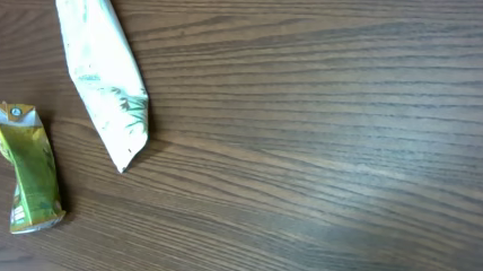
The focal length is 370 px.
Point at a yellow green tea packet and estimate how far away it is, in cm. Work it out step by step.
Pixel: (14, 125)
Opposite edges: (10, 103), (39, 228)
Span in the image = sqrt((39 - 10)**2 + (228 - 103)**2) = 128 px
True span ~ 13.2 cm
Distance = focal length * true span / span in the image = 370 * 13.2 / 128 = 38.2 cm
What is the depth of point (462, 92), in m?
0.28
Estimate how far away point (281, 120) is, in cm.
32.6
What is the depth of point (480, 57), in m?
0.28
